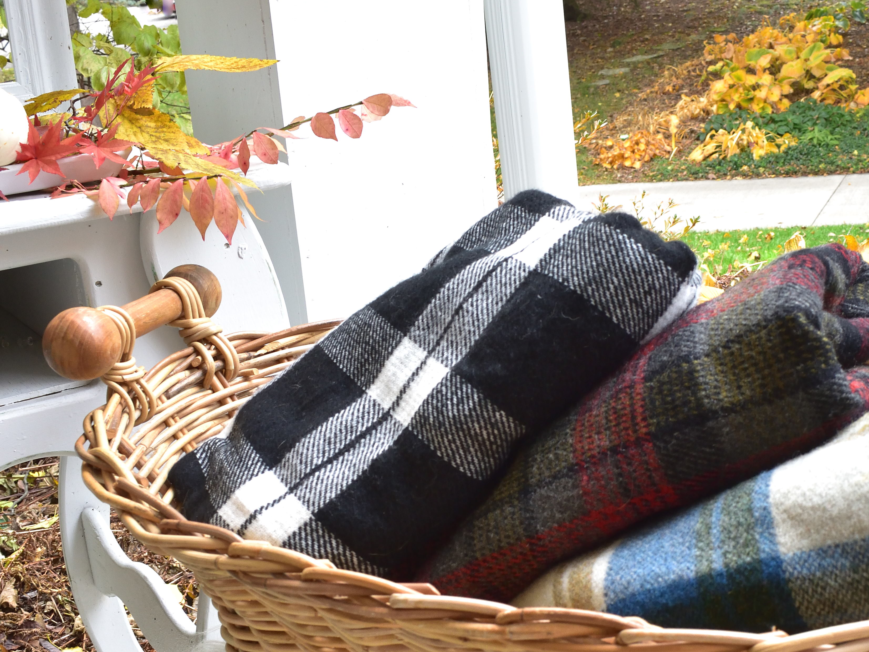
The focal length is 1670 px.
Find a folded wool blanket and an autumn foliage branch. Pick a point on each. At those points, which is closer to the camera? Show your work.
Folded wool blanket: pixel (438, 387), depth ≈ 104.7 cm
Autumn foliage branch: pixel (168, 146), depth ≈ 135.9 cm
Compare the depths: 104.7 < 135.9
Closer: folded wool blanket
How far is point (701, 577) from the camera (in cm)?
92.6
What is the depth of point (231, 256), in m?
1.509
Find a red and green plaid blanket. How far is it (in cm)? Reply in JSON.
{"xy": [683, 422], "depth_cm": 96.9}
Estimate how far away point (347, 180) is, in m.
1.811
